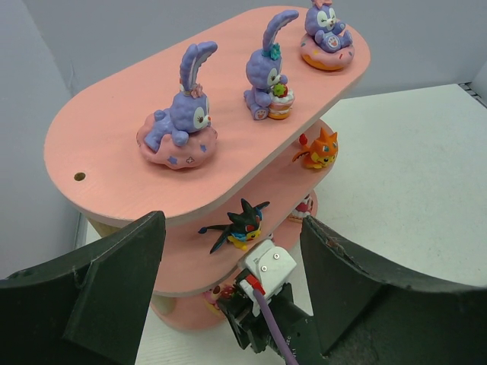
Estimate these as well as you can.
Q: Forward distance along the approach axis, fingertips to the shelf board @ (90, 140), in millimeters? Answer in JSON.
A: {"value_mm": 103}
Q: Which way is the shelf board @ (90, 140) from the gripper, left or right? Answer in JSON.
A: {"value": "left"}
